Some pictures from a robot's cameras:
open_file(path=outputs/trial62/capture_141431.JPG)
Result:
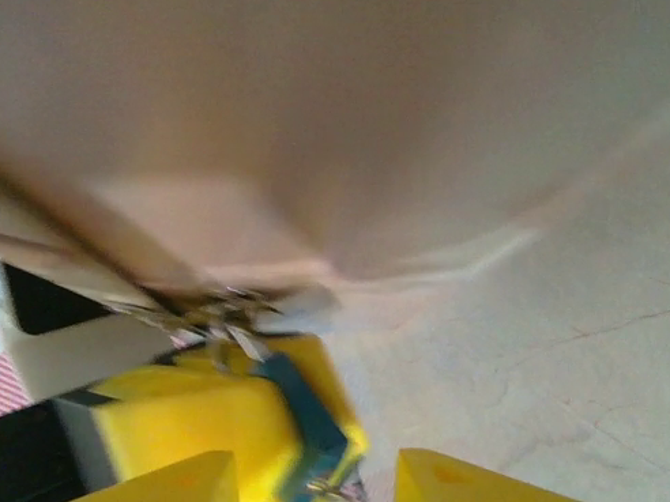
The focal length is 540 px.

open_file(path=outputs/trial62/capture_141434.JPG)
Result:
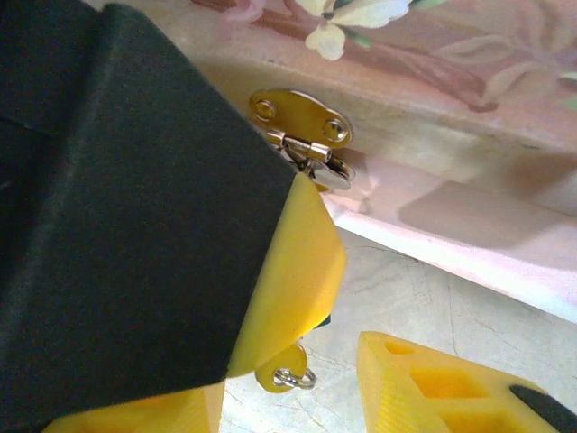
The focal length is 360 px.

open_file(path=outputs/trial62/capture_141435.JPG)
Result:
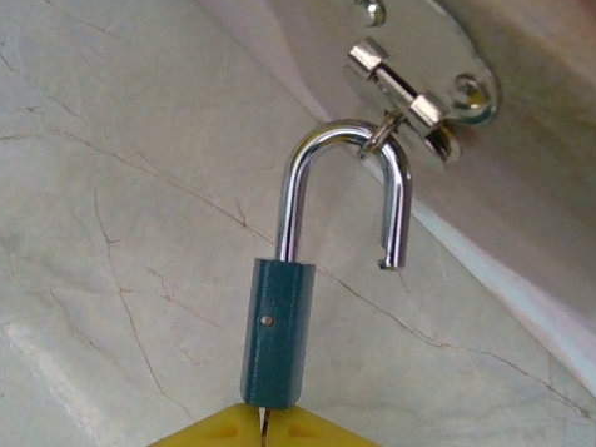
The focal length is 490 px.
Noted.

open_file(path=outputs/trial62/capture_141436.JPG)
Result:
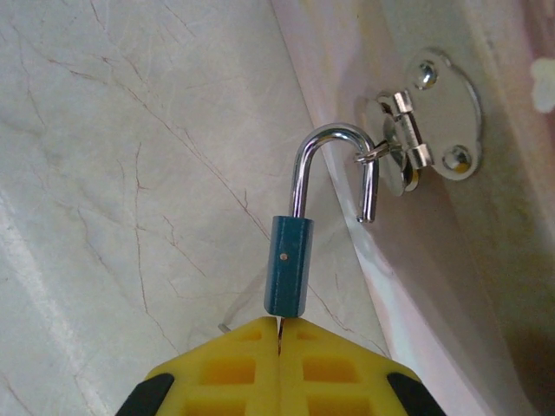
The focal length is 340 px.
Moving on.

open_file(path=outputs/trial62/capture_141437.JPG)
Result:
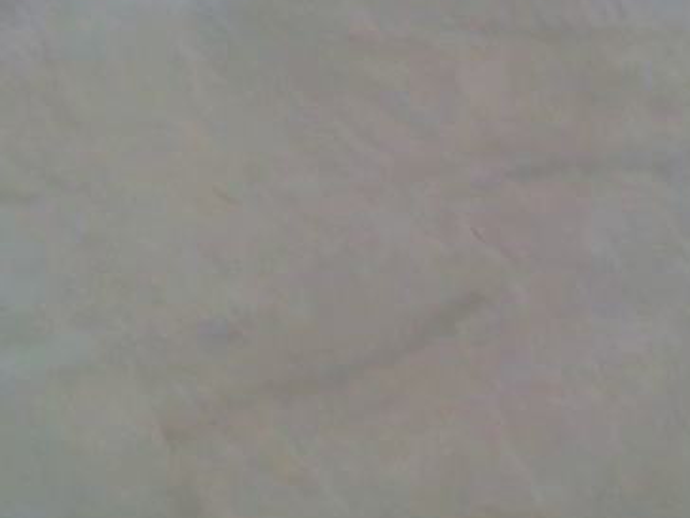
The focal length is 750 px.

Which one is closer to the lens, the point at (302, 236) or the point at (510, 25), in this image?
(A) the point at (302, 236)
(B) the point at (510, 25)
(A) the point at (302, 236)
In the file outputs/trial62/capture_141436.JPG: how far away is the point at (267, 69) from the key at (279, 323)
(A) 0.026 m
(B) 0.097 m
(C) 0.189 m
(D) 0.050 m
(B) 0.097 m
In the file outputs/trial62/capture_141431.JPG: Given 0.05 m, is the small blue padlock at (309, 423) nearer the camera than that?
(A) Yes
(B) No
(B) No
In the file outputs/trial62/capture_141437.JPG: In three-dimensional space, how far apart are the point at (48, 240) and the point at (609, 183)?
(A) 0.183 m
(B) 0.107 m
(A) 0.183 m
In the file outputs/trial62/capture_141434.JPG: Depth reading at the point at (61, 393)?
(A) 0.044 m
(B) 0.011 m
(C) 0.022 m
(A) 0.044 m
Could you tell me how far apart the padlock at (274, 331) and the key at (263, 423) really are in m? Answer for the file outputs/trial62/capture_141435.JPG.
0.016 m.
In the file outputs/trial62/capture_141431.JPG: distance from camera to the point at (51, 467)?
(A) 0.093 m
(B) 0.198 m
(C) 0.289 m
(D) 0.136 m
(D) 0.136 m
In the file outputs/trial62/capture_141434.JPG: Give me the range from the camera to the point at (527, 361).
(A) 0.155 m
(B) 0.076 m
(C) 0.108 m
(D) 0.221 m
(A) 0.155 m
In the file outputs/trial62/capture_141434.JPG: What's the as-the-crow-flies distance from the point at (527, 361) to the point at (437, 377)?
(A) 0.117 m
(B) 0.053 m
(A) 0.117 m
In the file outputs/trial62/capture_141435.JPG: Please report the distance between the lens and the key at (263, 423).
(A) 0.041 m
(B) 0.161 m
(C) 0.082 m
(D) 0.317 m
(C) 0.082 m
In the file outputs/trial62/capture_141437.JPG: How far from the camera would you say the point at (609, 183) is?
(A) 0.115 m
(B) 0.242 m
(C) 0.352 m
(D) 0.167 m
(B) 0.242 m
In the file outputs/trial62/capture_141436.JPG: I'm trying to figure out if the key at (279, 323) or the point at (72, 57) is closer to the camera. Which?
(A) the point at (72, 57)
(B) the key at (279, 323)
(B) the key at (279, 323)
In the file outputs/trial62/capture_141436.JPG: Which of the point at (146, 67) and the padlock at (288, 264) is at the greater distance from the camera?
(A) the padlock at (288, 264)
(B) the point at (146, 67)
(B) the point at (146, 67)
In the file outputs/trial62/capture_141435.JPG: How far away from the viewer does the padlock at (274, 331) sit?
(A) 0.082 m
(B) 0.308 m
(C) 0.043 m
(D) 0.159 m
(A) 0.082 m
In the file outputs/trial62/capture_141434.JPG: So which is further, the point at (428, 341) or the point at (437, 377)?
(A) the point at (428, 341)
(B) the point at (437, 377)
(A) the point at (428, 341)
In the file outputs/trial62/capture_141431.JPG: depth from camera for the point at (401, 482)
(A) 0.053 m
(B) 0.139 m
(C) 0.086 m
(C) 0.086 m
